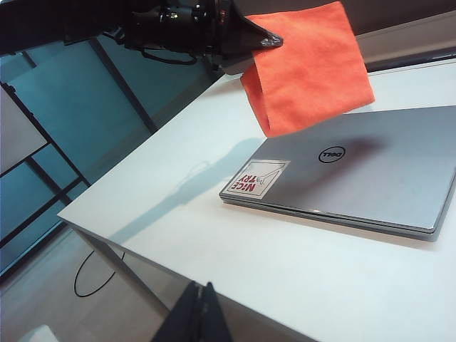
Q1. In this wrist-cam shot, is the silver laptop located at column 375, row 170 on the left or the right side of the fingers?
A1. Looks like right.

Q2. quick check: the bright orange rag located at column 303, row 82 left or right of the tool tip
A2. Right, no doubt.

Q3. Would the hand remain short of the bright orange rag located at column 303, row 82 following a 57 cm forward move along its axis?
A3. no

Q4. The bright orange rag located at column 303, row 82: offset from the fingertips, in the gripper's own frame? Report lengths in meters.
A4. Go 0.09 m right, 0.04 m down and 0.35 m forward.

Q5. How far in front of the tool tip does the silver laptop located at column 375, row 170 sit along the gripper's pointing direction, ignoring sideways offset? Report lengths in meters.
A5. 0.30 m more.

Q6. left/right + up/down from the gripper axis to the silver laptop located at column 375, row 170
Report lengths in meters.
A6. To center the silver laptop located at column 375, row 170 on the tool axis, the gripper moves 0.19 m right and 0.14 m down.

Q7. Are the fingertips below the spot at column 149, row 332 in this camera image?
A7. No.

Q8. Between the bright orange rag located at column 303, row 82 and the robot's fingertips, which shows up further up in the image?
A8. In the image, the bright orange rag located at column 303, row 82 appears further up.

